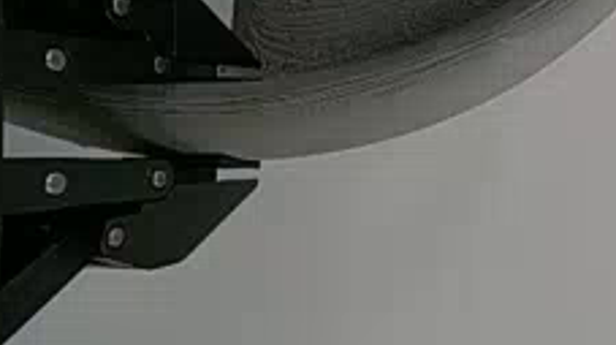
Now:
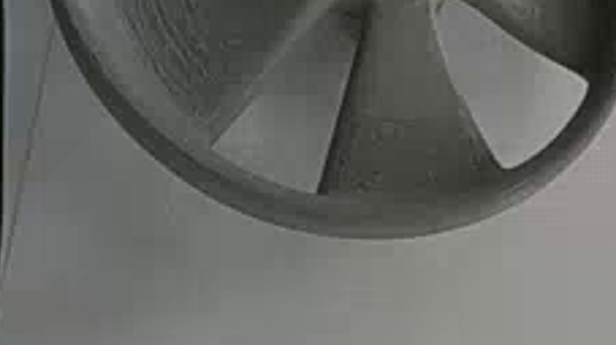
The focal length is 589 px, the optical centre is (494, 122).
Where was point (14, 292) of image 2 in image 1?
out of view
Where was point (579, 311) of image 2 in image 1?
[578, 307]
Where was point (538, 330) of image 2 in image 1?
[518, 329]
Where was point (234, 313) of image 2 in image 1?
[113, 278]
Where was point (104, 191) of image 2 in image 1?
out of view
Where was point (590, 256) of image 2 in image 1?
[598, 232]
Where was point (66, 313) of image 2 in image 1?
out of view
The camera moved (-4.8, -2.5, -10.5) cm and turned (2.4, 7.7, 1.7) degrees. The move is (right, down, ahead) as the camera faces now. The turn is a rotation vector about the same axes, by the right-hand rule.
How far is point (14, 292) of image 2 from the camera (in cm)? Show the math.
Match in image 1: out of view, so can't triangulate
Depth by eye ≈ 31.2 cm
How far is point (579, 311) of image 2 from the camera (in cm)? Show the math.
Match in image 1: (578, 307)
Lens distortion: small
Without the rotation = (578, 307) rotated by (-2.4, -7.7, -1.7) degrees = (505, 331)
Shift in x = 505 - 579 = -74 px
Pixels from centre = 505 - 494 = 11 px
Depth = (focal length × move right - pixels from centre × move ahead) / shift = (589 × (-4.8) - 11 × (-10.5)) / (-74) = (-2827.2 - (-115.5)) / (-74) = -2711.7 / (-74) = 36.6 cm
